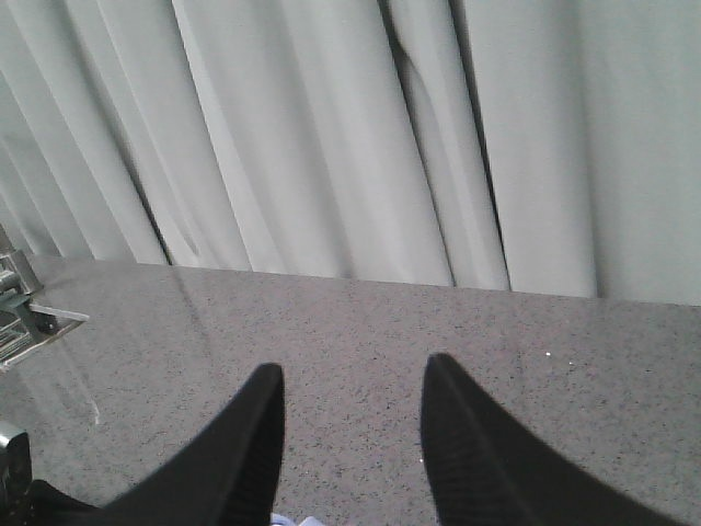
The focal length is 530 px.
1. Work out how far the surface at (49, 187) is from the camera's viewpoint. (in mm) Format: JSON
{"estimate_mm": 1143}
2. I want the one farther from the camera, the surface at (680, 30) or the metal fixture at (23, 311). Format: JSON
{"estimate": "metal fixture at (23, 311)"}
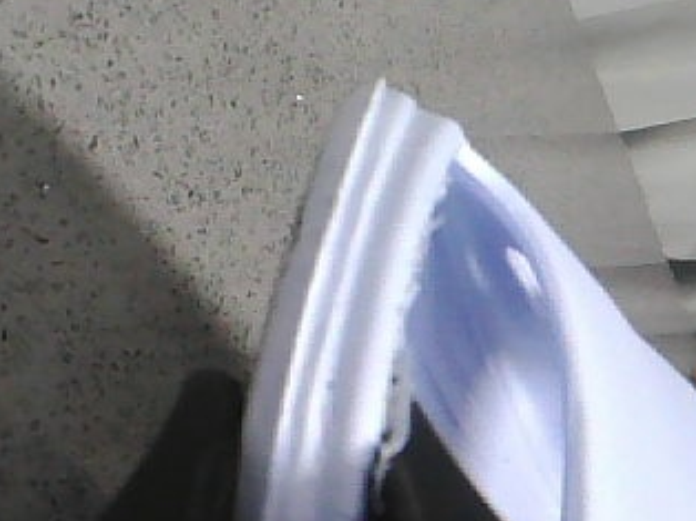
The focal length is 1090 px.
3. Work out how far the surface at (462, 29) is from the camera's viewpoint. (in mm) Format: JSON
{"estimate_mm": 504}
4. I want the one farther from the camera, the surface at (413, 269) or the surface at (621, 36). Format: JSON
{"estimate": "surface at (621, 36)"}
